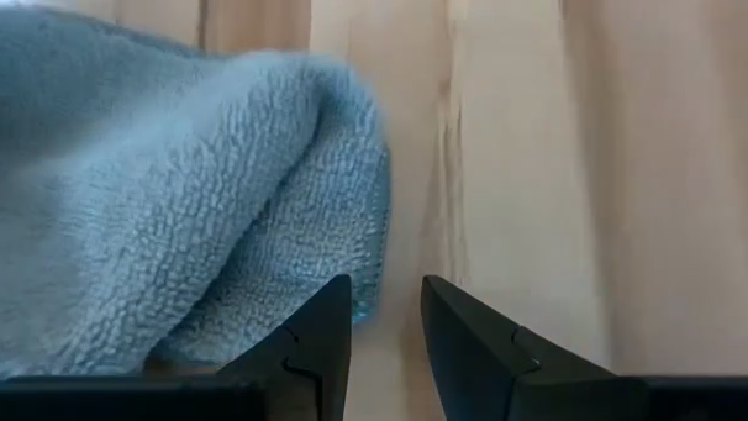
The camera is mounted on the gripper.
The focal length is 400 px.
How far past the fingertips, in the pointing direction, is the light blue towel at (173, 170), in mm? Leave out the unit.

13

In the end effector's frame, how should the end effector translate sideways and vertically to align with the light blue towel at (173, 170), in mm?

left: 61, up: 32

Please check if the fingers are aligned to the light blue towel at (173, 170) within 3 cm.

no

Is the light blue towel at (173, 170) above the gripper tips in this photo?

yes

